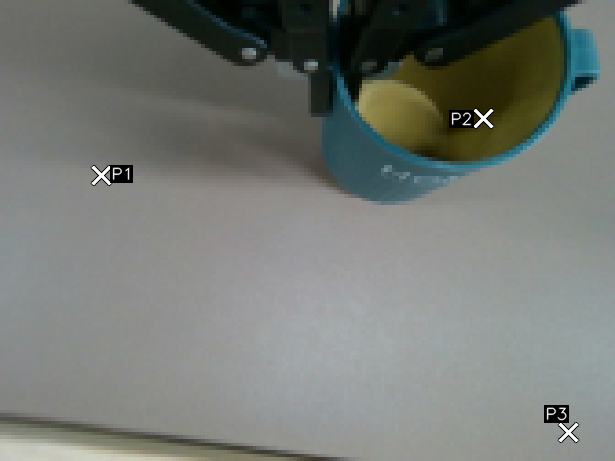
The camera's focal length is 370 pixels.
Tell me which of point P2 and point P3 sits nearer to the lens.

Point P2.

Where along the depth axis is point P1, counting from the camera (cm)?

22.9 cm.

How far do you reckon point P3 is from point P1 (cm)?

34.8 cm.

